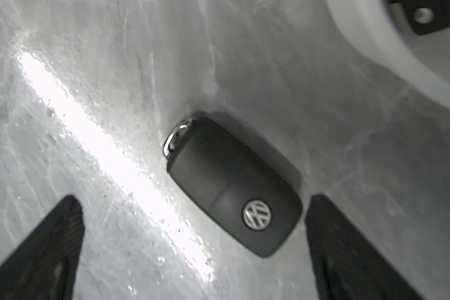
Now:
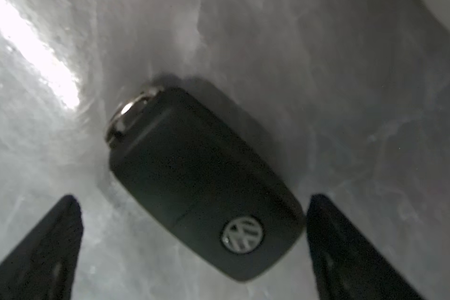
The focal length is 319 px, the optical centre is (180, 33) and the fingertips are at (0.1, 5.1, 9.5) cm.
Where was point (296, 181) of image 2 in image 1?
[298, 183]
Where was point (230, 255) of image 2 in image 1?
[251, 231]
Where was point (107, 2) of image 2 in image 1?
[160, 68]
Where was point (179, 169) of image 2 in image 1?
[210, 169]
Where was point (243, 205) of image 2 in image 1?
[254, 192]
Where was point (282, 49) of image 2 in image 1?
[271, 87]
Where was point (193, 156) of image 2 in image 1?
[218, 160]
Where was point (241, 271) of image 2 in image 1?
[260, 247]
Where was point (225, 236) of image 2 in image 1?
[245, 216]
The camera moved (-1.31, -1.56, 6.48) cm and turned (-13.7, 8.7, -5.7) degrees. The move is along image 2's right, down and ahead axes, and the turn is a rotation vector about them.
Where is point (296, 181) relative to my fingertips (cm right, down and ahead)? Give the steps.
Match in image 1: (298, 183)
Lens distortion: small
Without the rotation = (298, 183) rotated by (13.7, -8.7, 5.7) degrees = (229, 101)
Shift in y = 101 - 181 = -80 px
Pixels from centre = 101 - 33 = 68 px
Depth = (focal length * move down - pixels from centre * move ahead) / shift = (319 * (-1.56) - 68 * 6.48) / (-80) = (-497.64 - 440.64) / (-80) = -938.28 / (-80) = 11.7 cm
Right of the camera ≈ 4.2 cm
Down from the camera ≈ 5.1 cm
From the fingertips = (right, down, depth) - fingertips = (4.2, 5.1, 11.7) - (0.1, 5.1, 9.5) = (4.1, 0.0, 2.2) cm
If I closed now, would that point be between the fingertips? no
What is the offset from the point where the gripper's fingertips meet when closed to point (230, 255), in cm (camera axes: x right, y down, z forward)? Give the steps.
Match in image 1: (251, 231)
Lens distortion: small
Without the rotation = (251, 231) rotated by (13.7, -8.7, 5.7) degrees = (183, 138)
Shift in y = 138 - 255 = -117 px
Pixels from centre = 138 - 33 = 105 px
Depth = (focal length * move down - pixels from centre * move ahead) / shift = (319 * (-1.56) - 105 * 6.48) / (-117) = (-497.64 - 680.4) / (-117) = -1178.04 / (-117) = 10.1 cm
Right of the camera ≈ 1.6 cm
Down from the camera ≈ 6.6 cm
From the fingertips = (right, down, depth) - fingertips = (1.6, 6.6, 10.1) - (0.1, 5.1, 9.5) = (1.5, 1.5, 0.6) cm
If I closed now, would that point be between the fingertips? maybe
